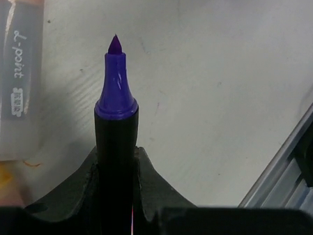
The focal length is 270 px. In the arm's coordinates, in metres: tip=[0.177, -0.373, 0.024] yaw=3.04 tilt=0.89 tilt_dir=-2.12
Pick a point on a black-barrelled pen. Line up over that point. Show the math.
Black-barrelled pen: at (115, 166)
Going straight down, the gripper lands at: (110, 144)
Gap right in the picture ≈ -0.020 m
Gap up in the picture ≈ 0.002 m
Picture right, in the arm's axes = (cos(yaw), sin(yaw)) = (cos(3.04), sin(3.04)) = (-0.995, 0.101)
Picture up, in the arm's axes = (-sin(yaw), cos(yaw)) = (-0.101, -0.995)
Move = gap right · picture right + gap up · picture up = -0.020 · (-0.995, 0.101) + 0.002 · (-0.101, -0.995) = (0.020, -0.004) m
Target = tip + move = (0.177, -0.373) + (0.020, -0.004) = (0.197, -0.377) m
Distance to move = √(0.020² + (-0.004)²) = 0.02040 m
Lined up to begin with (within 0.02 m)? 0.02040 ≥ 0.02, so no
